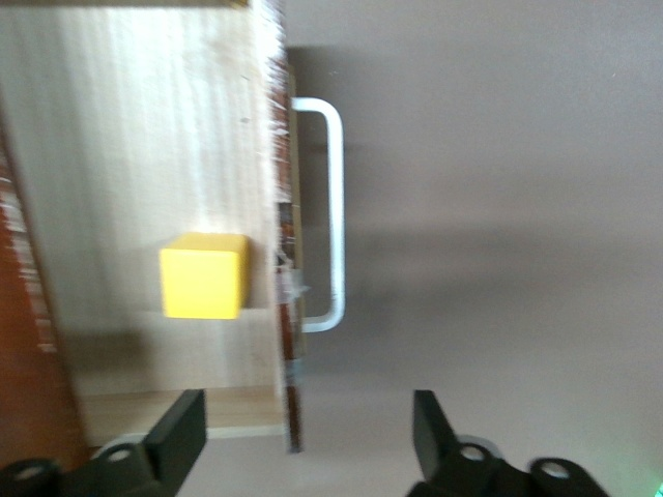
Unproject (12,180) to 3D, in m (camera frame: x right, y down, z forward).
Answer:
(-0.173, -0.039, 0.214)

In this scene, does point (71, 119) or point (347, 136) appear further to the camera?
point (347, 136)

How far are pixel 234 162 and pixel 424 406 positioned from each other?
228 millimetres

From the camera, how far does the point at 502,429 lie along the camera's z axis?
0.516 metres

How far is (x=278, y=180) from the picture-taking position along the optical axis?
23.8cm

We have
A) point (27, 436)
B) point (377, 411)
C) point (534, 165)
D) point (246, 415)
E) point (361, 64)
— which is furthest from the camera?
point (377, 411)

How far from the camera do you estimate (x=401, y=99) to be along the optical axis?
39.9 cm

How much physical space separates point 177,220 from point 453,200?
0.277 metres

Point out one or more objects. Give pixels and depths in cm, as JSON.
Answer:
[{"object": "block", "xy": [204, 275], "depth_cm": 27.1}]

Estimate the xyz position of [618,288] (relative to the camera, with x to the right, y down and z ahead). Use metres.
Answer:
(0.329, 0.041, 0.460)

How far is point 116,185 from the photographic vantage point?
29.4 cm

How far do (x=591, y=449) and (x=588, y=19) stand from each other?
516mm

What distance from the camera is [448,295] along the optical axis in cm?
46.0

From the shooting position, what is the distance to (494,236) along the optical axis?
0.441 meters

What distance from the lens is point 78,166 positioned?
0.937 feet

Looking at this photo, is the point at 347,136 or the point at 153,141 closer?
the point at 153,141

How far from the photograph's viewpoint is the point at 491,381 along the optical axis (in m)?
0.494

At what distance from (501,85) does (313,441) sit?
0.469m
